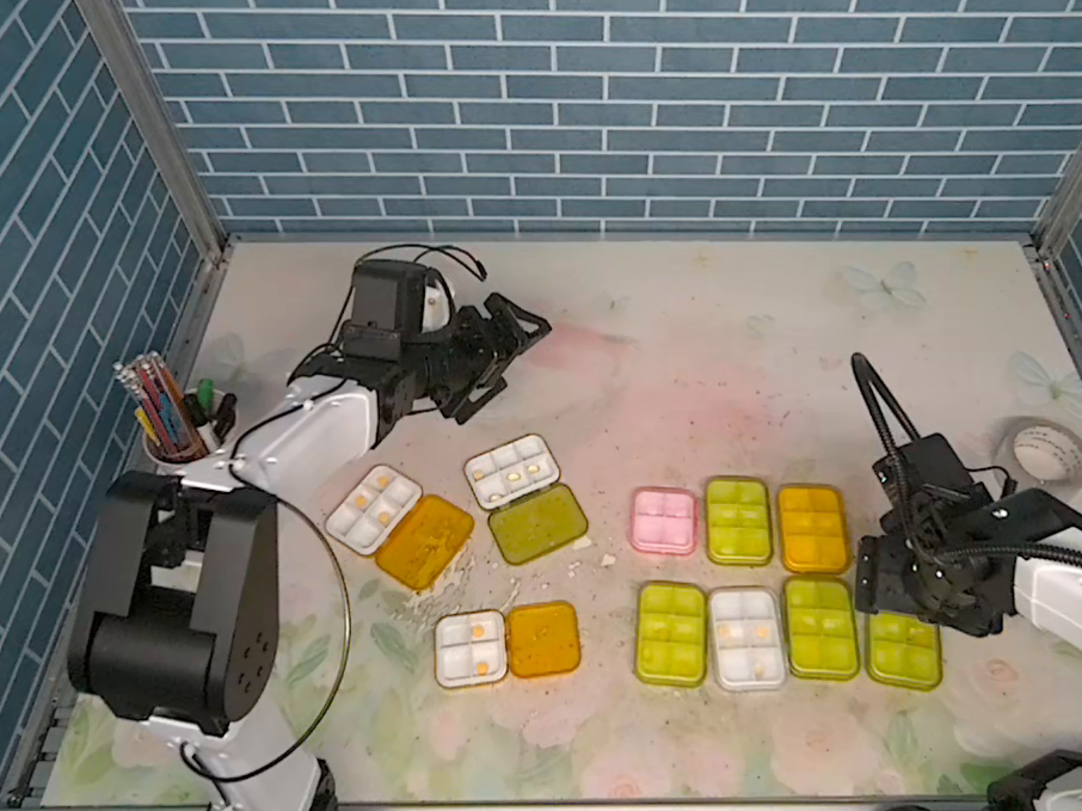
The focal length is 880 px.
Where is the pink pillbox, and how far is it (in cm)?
(661, 522), 94.9 cm
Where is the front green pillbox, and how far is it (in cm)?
(671, 615), 88.2 cm
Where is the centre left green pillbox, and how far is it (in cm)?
(532, 511), 97.2 cm
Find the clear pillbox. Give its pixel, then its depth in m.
(745, 624), 0.880 m
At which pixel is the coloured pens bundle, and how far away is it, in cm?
(179, 423), 89.5 cm
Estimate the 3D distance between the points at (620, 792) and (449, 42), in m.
0.81
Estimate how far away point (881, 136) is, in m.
1.14
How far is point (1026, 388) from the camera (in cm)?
108.9
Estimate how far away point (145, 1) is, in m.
0.99
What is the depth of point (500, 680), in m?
0.85
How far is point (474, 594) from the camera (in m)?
0.91
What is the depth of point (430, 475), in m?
0.99
